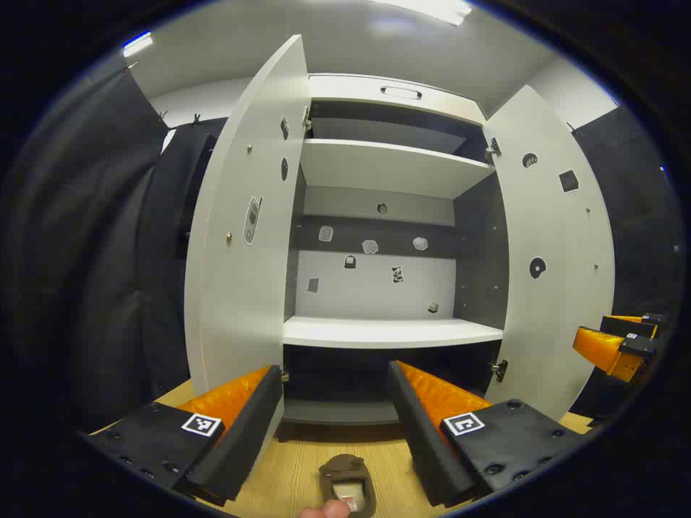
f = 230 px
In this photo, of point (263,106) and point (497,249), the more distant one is point (497,249).
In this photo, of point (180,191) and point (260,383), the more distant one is point (180,191).
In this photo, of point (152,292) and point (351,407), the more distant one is point (152,292).
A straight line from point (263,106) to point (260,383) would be 30.7 centimetres long.
